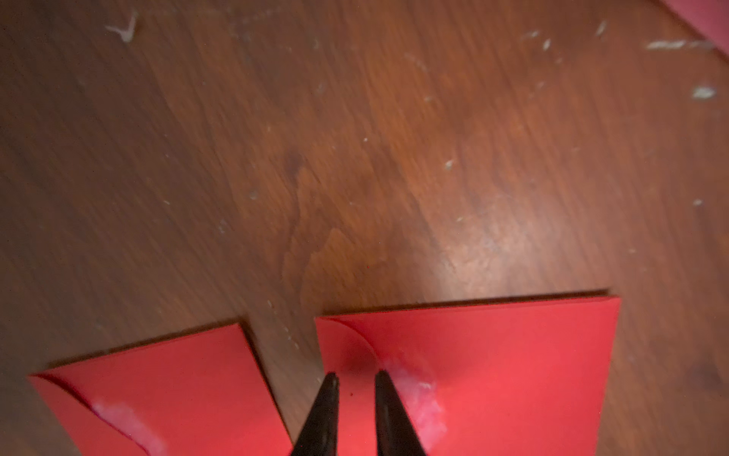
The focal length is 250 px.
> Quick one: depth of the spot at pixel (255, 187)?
Approximately 9.3 cm.
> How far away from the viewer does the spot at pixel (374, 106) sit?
Approximately 8.4 cm.
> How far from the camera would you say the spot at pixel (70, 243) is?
Approximately 10.8 cm.
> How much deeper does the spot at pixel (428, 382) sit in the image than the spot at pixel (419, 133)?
Approximately 2.0 cm.
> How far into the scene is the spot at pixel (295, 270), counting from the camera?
Approximately 9.9 cm.
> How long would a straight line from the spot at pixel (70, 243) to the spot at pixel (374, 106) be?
Approximately 13.6 cm.
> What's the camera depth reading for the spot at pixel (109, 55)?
Approximately 8.9 cm.
